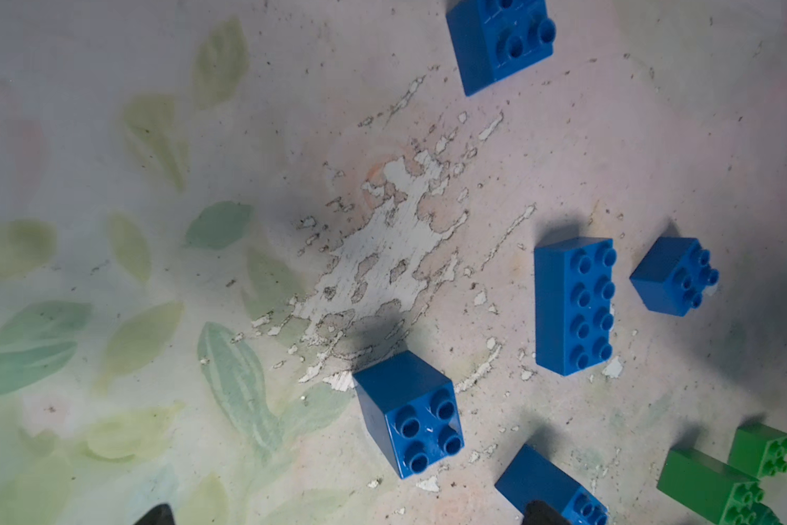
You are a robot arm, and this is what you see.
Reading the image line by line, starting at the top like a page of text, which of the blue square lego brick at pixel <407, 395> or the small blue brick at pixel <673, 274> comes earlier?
the small blue brick
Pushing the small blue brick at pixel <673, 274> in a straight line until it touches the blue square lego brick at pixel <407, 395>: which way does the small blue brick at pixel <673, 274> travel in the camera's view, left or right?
left
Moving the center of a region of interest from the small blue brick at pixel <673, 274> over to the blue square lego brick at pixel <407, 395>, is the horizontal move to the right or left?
left
